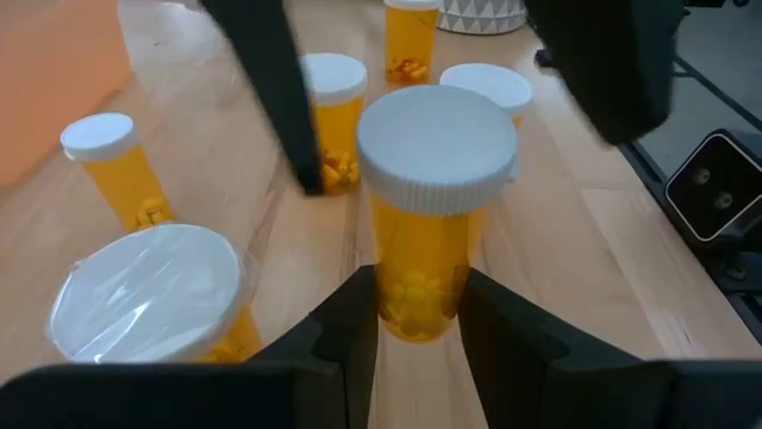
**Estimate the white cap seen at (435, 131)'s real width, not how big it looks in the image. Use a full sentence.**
To fit around the white cap seen at (435, 131), the fingers should spread 2.3 cm.

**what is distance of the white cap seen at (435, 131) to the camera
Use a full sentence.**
In camera coordinates, the white cap seen at (435, 131) has a depth of 6.0 cm.

